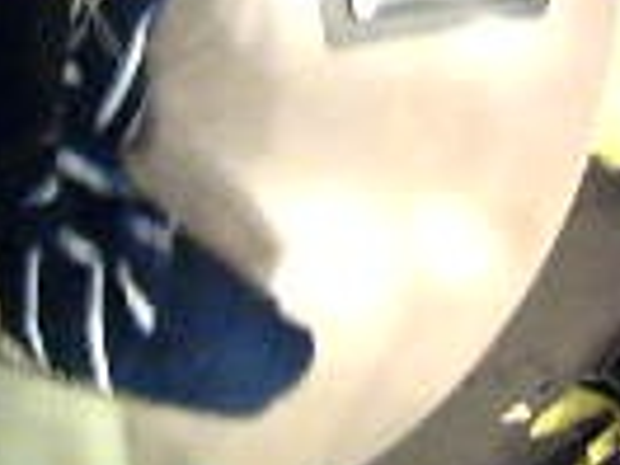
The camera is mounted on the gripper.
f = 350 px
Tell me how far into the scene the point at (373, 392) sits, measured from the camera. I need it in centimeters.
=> 26.5 cm
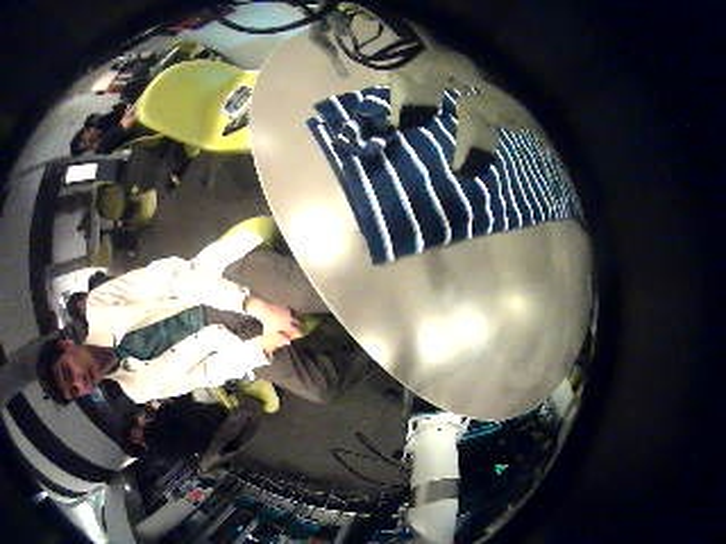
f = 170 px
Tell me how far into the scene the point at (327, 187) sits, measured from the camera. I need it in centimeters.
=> 15.6 cm
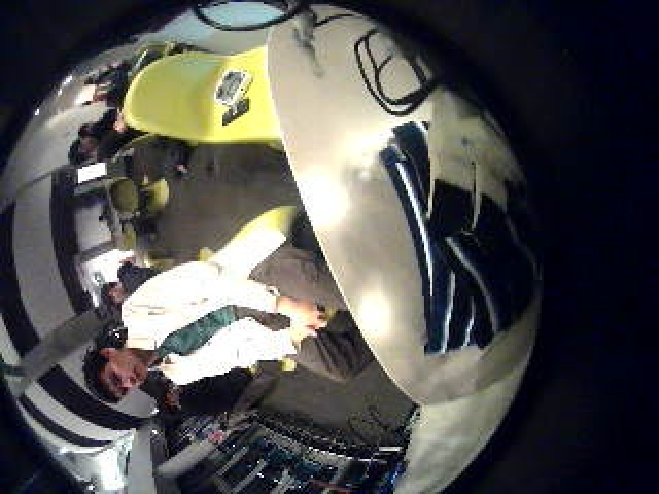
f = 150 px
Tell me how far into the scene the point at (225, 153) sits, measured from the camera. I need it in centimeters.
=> 100.5 cm
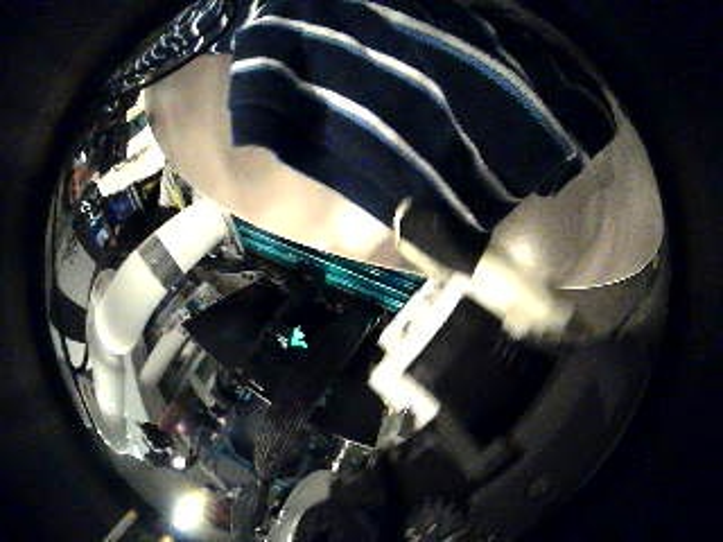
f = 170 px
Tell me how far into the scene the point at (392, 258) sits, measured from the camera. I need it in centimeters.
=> 11.0 cm
